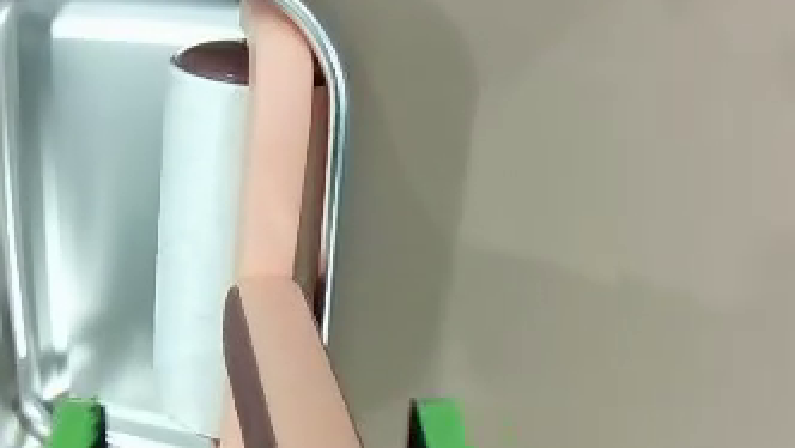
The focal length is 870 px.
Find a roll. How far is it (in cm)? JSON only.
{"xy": [207, 109], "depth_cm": 19.8}
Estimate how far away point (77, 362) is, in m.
0.29
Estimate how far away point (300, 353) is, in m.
0.17
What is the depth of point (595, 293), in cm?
24.0
